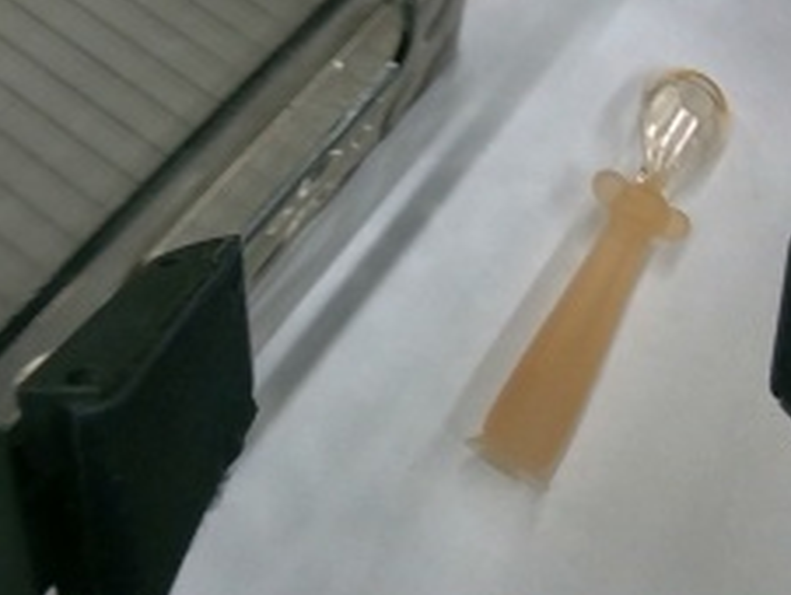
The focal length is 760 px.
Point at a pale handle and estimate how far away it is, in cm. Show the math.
Pixel: (533, 411)
Opposite edges: (515, 475), (648, 186)
Apparent span = √((648 − 515)² + (475 − 186)²) = 318 px
Actual span ≈ 7.8 cm
Distance = focal length × actual span / apparent span = 760 × 7.8 / 318 = 18.6 cm
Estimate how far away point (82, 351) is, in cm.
7.0
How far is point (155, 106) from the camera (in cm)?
20.3
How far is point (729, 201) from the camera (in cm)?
21.1
